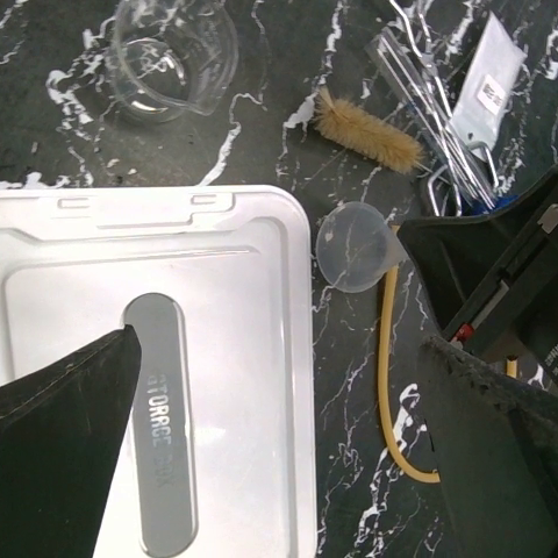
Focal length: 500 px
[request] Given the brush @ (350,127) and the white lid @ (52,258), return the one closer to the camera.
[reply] the white lid
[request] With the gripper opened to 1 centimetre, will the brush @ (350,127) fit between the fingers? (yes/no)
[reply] no
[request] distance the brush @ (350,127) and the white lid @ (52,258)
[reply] 0.196 metres
